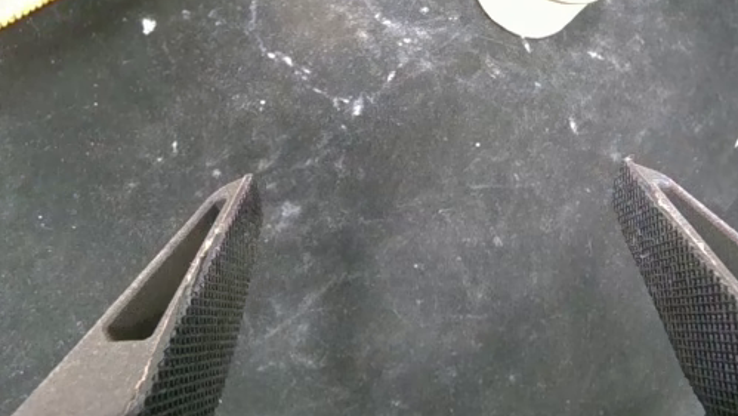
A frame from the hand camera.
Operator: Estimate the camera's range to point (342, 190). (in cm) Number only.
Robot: 20.5
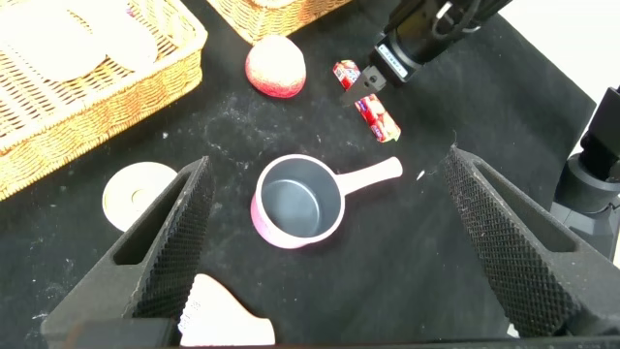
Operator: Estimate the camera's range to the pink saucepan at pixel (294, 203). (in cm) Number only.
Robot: 35.0
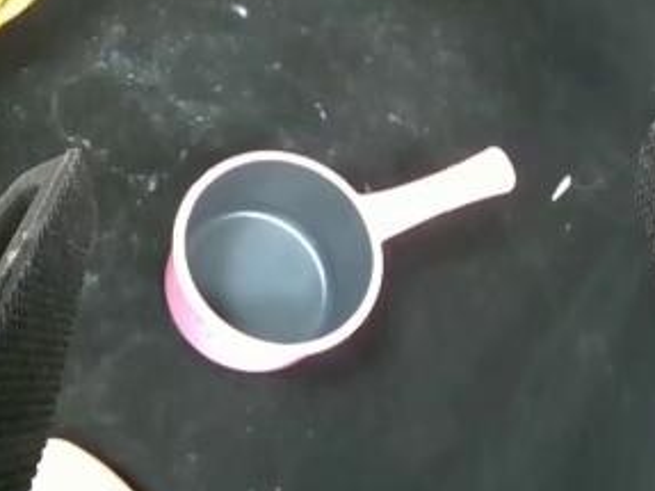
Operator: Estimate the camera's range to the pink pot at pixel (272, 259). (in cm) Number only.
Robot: 35.5
